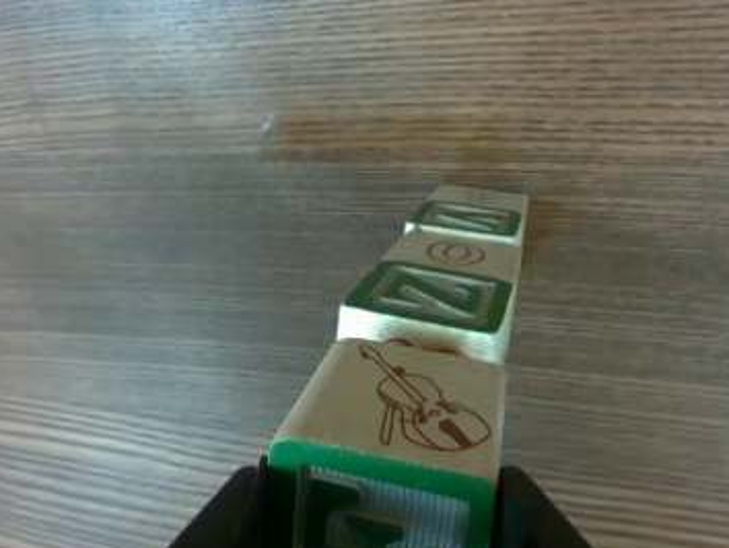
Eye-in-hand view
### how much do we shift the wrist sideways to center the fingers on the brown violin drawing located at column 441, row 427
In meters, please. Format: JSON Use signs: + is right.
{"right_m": 0.008}

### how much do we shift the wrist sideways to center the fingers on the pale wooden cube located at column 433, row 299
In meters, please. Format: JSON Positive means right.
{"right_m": 0.010}

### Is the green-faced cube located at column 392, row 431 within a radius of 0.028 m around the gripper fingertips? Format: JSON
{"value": true}

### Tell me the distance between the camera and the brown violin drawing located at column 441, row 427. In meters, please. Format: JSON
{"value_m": 0.093}

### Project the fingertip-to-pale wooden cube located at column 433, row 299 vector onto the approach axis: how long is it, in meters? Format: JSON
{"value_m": 0.045}

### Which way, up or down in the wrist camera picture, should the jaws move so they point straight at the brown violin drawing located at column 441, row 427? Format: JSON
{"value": "up"}

